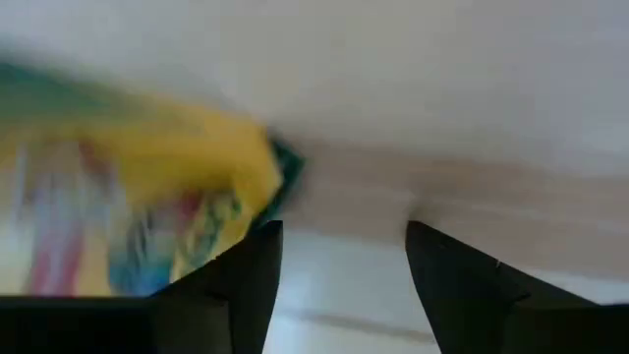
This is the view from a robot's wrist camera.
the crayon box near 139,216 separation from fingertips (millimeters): 82
